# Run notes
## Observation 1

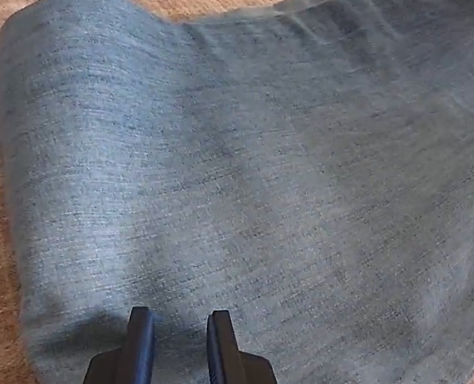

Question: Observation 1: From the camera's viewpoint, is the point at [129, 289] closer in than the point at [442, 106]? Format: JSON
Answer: {"estimate": true}

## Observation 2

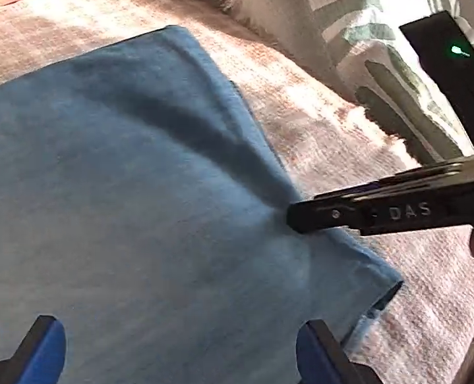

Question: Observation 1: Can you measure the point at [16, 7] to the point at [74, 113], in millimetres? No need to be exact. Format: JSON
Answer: {"estimate_mm": 174}

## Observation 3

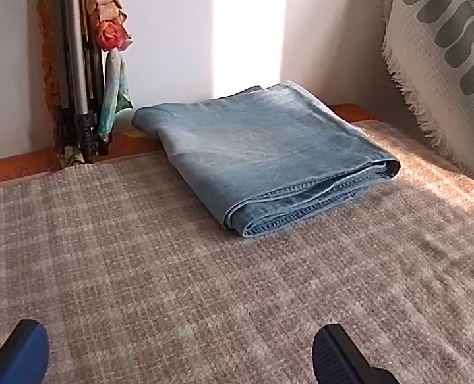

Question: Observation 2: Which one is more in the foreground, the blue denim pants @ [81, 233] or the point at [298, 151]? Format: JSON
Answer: {"estimate": "blue denim pants @ [81, 233]"}

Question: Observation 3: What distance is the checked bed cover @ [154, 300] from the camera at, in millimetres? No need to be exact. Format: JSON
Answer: {"estimate_mm": 333}

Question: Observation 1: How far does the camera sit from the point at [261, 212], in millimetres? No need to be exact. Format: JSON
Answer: {"estimate_mm": 171}

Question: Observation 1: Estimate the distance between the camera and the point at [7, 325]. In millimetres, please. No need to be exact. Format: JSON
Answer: {"estimate_mm": 125}

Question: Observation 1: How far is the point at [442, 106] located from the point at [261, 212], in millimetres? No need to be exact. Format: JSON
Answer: {"estimate_mm": 171}

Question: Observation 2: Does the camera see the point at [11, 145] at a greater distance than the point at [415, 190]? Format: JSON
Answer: {"estimate": true}

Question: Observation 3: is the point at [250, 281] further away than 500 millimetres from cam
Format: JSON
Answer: {"estimate": false}

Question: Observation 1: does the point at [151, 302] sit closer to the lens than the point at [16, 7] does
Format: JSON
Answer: {"estimate": true}

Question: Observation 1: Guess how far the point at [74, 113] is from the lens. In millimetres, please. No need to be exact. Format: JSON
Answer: {"estimate_mm": 151}

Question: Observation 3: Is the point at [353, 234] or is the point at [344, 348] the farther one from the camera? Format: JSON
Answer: {"estimate": "point at [353, 234]"}

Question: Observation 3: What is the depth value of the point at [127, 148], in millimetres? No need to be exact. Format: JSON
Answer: {"estimate_mm": 571}

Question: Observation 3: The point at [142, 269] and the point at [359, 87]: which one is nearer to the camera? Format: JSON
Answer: {"estimate": "point at [142, 269]"}

